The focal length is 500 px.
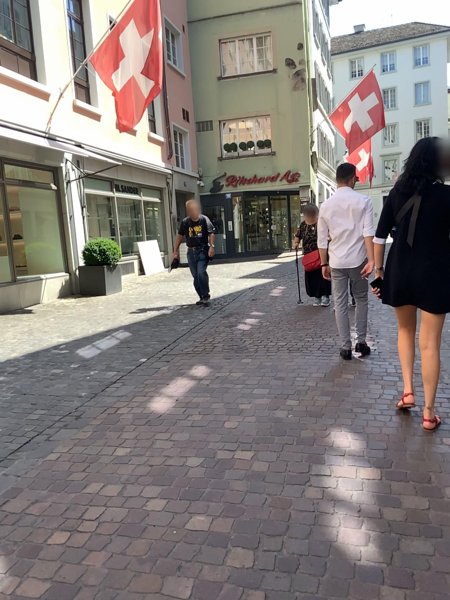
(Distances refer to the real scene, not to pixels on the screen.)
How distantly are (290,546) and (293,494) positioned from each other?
0.39m

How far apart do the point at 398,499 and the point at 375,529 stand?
0.92ft

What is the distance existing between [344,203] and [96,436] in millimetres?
2818

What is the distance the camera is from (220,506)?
2328 mm

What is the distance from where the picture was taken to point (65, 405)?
12.7 feet

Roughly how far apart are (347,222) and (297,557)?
10.2ft

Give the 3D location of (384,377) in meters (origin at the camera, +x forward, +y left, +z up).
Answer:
(4.05, -1.28, -0.64)

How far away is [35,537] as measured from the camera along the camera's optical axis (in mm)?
2203

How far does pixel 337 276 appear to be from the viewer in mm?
4582

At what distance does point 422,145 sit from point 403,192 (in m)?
0.27

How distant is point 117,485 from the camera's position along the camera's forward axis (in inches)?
102

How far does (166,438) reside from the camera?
312 centimetres

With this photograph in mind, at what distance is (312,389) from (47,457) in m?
1.95

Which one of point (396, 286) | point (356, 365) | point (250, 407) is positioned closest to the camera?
point (396, 286)

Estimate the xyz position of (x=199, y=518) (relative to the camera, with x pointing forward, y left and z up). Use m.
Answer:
(2.25, 0.12, -0.99)

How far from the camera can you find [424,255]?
2.87m

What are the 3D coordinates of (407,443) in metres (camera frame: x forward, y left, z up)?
(2.88, -1.05, -0.83)

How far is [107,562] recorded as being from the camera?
199cm

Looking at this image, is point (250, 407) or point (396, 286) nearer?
point (396, 286)

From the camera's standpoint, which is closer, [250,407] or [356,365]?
[250,407]

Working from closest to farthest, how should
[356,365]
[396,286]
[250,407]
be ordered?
1. [396,286]
2. [250,407]
3. [356,365]

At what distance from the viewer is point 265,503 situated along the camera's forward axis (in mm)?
2330
